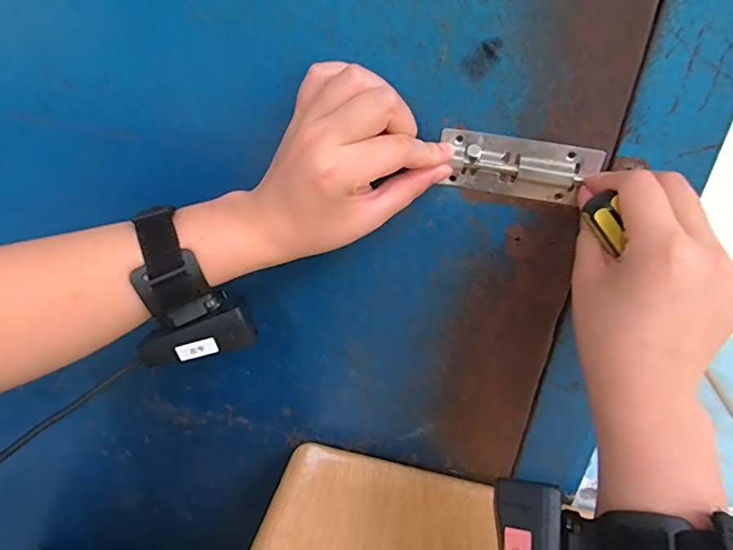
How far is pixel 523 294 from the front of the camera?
32.1 centimetres

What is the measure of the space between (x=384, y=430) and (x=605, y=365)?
215mm

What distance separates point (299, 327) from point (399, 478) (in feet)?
0.470

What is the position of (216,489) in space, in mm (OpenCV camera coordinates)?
(-145, 207, 475)

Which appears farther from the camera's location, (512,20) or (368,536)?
(368,536)

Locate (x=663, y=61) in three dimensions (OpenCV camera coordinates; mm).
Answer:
(153, -110, 253)

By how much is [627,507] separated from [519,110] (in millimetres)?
204

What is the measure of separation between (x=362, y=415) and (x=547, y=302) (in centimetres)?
17.5

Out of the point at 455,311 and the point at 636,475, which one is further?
the point at 455,311

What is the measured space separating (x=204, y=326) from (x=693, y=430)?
0.261m

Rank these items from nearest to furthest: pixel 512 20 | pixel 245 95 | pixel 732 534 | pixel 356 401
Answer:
pixel 732 534
pixel 512 20
pixel 245 95
pixel 356 401

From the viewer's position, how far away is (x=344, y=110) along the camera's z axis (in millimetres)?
252

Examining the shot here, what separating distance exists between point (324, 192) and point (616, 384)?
16.7 centimetres

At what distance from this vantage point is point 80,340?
0.875 ft

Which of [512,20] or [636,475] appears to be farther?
[512,20]

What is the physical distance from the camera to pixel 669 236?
21.2cm

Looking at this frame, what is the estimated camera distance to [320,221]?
0.266m

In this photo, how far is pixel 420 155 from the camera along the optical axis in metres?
0.266

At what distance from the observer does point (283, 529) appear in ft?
1.117

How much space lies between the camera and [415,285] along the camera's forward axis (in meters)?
0.335

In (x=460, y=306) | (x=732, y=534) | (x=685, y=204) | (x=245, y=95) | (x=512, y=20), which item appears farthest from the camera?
(x=460, y=306)

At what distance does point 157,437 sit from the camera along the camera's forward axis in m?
0.455

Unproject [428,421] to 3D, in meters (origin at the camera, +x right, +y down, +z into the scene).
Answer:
(0.049, 0.117, 0.390)
